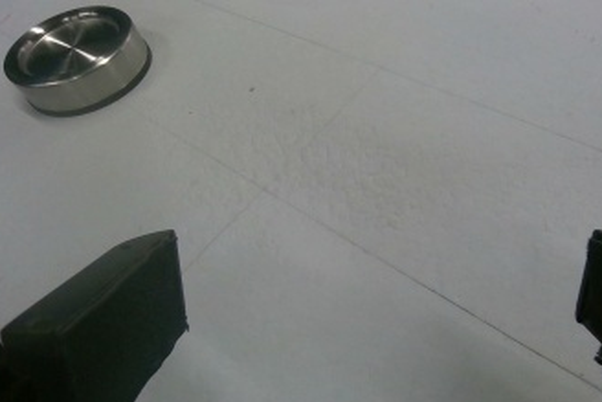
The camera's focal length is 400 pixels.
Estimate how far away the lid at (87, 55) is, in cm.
20.5
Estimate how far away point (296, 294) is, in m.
0.150
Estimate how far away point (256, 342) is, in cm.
14.2
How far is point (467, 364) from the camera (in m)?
0.131
